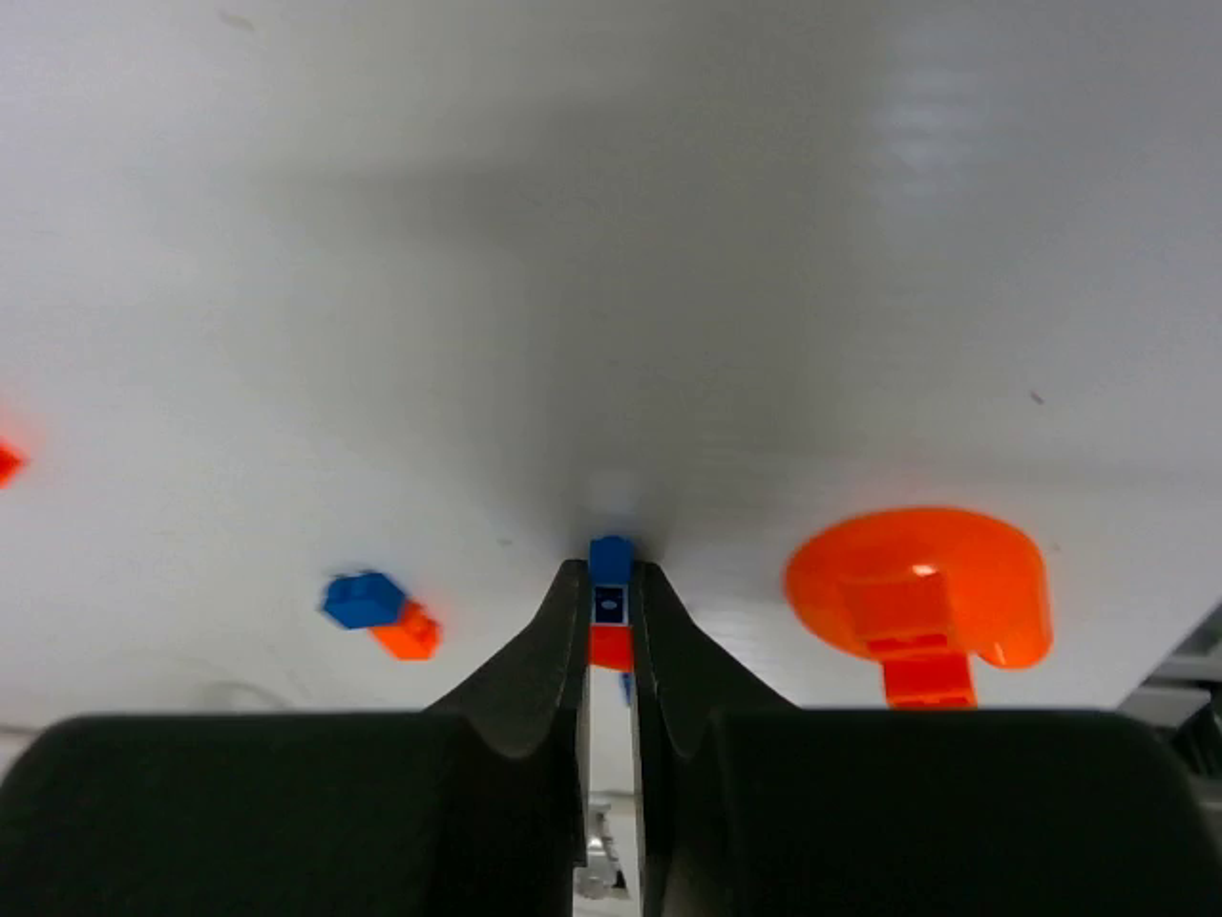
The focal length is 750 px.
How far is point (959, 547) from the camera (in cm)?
12.7
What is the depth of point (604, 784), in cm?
25.3
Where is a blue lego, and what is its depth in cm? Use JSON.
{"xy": [363, 600], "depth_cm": 16.3}
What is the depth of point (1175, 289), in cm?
9.1
